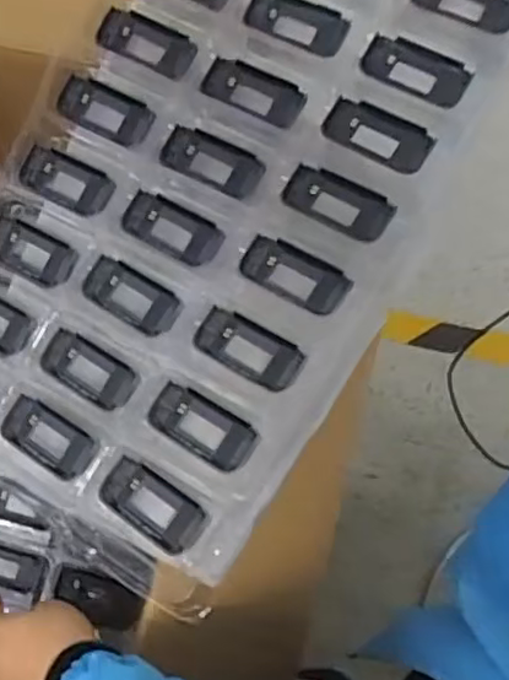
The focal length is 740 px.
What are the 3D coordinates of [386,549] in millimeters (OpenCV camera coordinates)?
(169, 277, 1006)

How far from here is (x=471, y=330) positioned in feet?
3.598

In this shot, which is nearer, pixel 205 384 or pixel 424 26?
pixel 205 384

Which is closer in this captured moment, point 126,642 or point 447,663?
point 447,663

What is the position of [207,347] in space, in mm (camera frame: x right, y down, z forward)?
(-34, 6, 508)

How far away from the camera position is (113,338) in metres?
0.518

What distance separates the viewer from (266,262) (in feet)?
1.713

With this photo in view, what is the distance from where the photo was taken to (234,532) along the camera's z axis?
0.468 meters

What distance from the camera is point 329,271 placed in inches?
20.26

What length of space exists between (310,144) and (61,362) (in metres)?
0.238

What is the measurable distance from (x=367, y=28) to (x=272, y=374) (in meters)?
0.261

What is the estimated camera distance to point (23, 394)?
0.518 metres

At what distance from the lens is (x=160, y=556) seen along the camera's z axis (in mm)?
465

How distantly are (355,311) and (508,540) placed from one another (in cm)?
17.1

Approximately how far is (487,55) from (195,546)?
0.392 meters

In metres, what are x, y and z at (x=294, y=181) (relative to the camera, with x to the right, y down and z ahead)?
(0.025, -0.111, 0.528)

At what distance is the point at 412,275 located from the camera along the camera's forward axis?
3.593ft

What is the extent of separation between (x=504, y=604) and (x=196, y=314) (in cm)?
26.2

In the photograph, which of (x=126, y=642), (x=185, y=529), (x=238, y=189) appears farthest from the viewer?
(x=126, y=642)

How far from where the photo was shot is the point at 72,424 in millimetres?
508

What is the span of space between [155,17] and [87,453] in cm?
33.2

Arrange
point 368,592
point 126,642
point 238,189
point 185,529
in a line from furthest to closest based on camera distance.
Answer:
point 368,592
point 126,642
point 238,189
point 185,529

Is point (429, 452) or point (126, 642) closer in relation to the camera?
point (126, 642)
